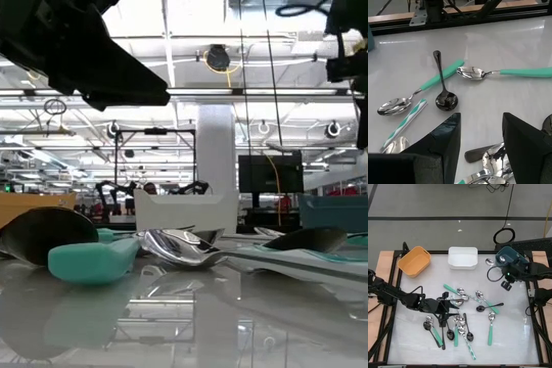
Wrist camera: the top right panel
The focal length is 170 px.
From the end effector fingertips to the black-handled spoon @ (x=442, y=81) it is 22 cm.
